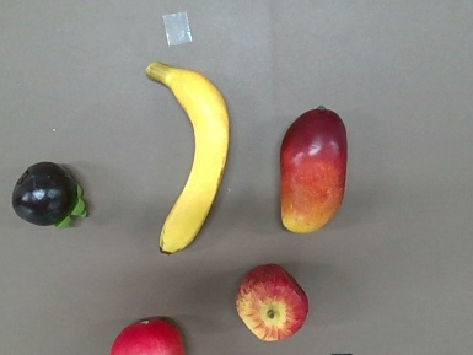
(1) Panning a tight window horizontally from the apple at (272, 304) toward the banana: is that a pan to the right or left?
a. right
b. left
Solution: b
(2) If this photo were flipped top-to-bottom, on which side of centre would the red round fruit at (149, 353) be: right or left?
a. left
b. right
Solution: a
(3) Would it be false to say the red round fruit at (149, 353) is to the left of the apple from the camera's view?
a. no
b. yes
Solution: a
